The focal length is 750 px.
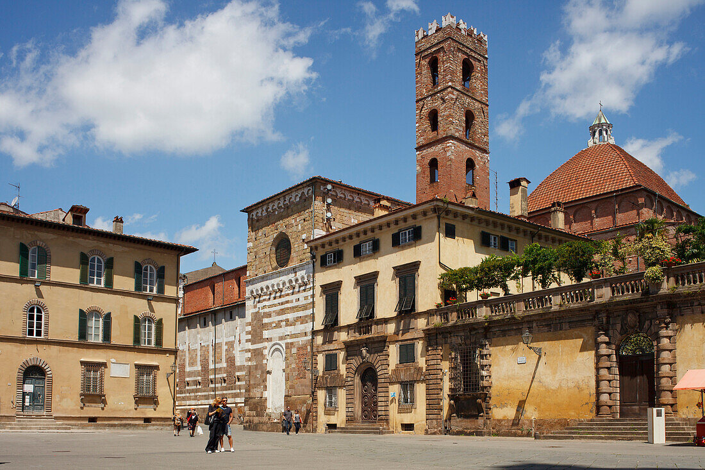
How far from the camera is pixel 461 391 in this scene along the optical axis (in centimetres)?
3291

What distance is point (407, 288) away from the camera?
36625mm

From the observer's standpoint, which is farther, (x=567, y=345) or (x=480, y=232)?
(x=480, y=232)

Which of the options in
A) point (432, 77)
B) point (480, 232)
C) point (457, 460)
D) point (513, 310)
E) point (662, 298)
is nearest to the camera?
point (457, 460)

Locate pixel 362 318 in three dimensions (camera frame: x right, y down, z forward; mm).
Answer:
(513, 4338, 38938)

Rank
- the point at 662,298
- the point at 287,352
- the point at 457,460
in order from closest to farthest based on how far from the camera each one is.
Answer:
the point at 457,460 → the point at 662,298 → the point at 287,352

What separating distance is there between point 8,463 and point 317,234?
28.9 meters

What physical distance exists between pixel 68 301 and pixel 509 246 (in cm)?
2332

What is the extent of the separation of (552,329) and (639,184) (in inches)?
1001

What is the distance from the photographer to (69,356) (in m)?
39.4

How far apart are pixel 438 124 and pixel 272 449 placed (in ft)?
106

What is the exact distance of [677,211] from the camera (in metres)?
53.3

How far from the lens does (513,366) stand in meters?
30.7

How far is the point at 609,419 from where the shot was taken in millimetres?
26312

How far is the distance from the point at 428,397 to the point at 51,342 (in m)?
19.6

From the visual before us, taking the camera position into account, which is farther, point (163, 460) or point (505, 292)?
point (505, 292)

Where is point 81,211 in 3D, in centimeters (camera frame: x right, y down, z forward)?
(-1534, -134, 4259)

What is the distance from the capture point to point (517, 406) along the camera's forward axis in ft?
99.2

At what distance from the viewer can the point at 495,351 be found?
104ft

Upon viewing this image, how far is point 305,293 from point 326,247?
3.16 metres

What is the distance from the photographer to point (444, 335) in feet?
112

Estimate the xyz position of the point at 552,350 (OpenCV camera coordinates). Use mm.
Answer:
(7724, 4449, 29062)

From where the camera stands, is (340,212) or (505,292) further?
(340,212)
